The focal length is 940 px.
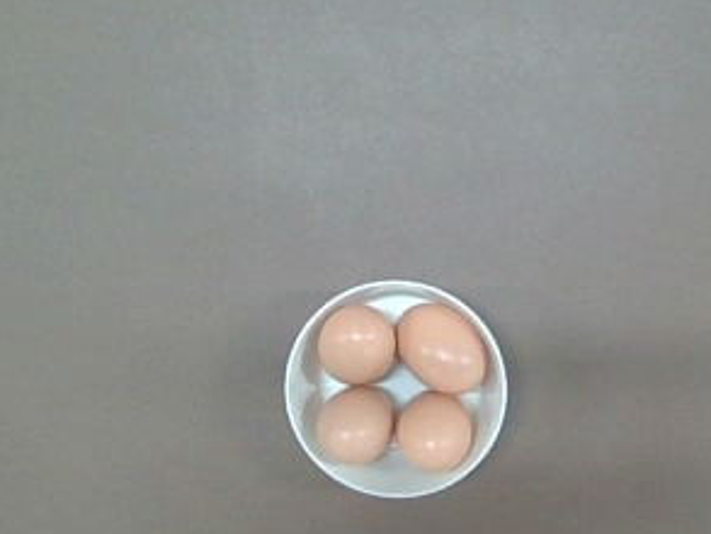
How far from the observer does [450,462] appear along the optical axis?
496 mm

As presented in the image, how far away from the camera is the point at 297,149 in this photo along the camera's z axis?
21.49 inches

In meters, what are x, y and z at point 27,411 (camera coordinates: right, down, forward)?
(-0.193, 0.087, 0.578)

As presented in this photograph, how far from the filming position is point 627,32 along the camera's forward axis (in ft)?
1.701

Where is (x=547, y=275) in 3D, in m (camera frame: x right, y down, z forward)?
(0.111, 0.005, 0.535)

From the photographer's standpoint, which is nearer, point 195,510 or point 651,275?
point 651,275

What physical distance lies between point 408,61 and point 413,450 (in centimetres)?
21.5

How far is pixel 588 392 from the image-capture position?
537 millimetres

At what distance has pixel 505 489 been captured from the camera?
0.547 m

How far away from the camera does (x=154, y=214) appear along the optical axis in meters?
0.559

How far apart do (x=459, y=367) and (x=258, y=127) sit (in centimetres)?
17.8

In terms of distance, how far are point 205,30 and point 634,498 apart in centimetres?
36.6

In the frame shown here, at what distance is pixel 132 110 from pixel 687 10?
31.5cm

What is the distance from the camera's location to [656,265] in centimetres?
52.7

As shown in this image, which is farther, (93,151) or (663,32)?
(93,151)

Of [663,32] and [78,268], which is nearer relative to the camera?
[663,32]

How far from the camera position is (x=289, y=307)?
554 millimetres

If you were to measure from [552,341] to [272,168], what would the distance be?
188mm

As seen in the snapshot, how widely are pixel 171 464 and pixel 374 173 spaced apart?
21.2 centimetres

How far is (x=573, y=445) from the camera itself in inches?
21.27

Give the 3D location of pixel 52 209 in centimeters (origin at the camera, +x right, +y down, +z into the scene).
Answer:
(-17.2, -3.1, 56.5)
